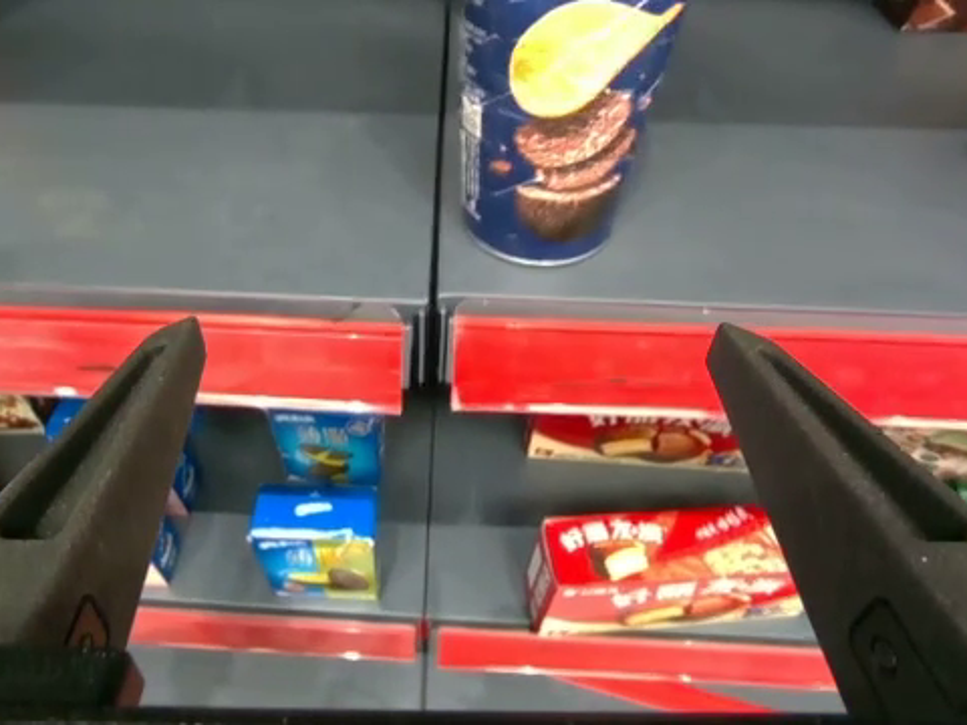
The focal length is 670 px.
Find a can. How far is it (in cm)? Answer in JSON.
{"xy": [563, 57], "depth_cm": 21.5}
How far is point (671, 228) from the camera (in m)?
0.295
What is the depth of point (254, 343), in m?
0.270
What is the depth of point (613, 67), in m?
0.218
